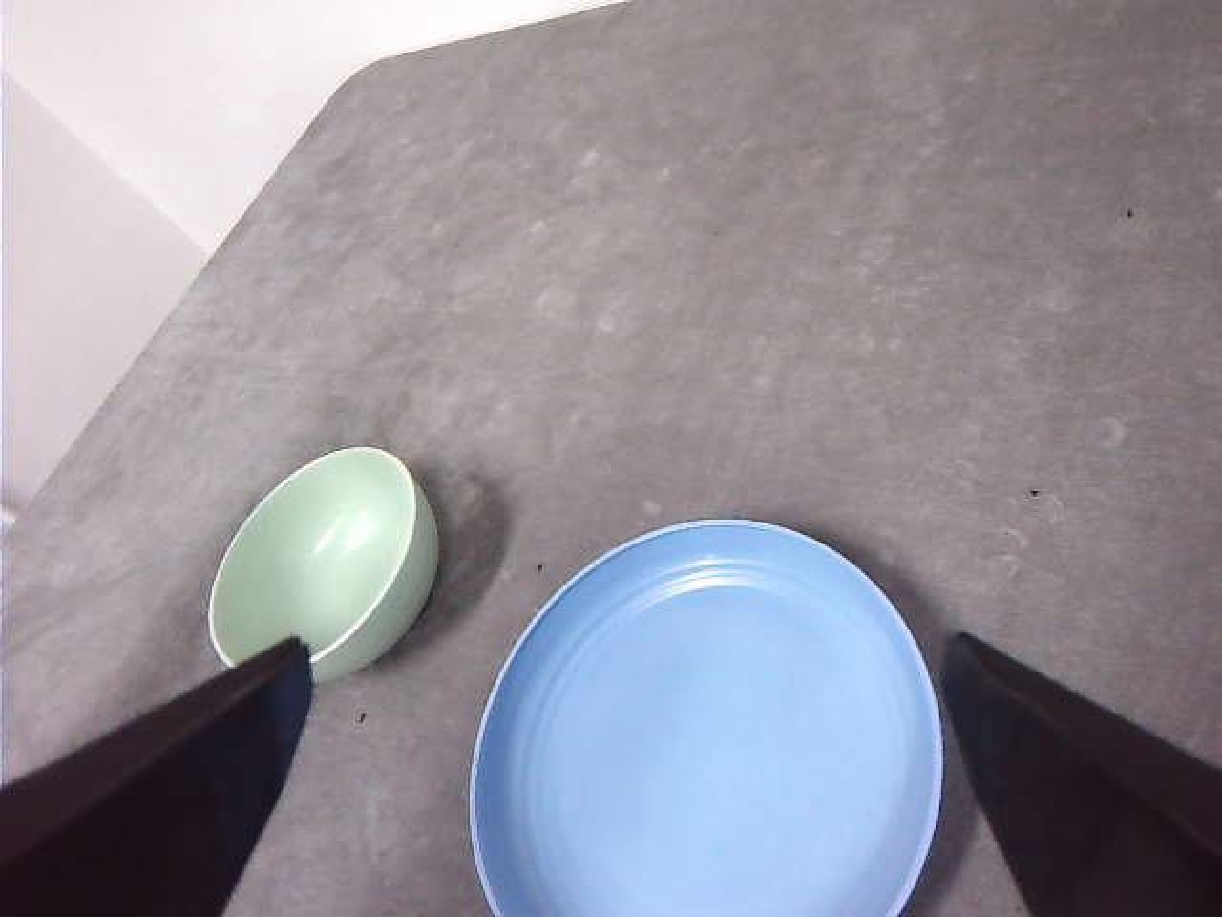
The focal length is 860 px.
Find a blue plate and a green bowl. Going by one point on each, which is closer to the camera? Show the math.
Blue plate: pixel (711, 740), depth ≈ 36.0 cm
Green bowl: pixel (329, 564), depth ≈ 52.8 cm
Compare the depths: 36.0 < 52.8
Closer: blue plate
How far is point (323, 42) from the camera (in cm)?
92.0
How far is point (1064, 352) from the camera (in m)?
0.39
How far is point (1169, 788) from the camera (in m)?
0.08
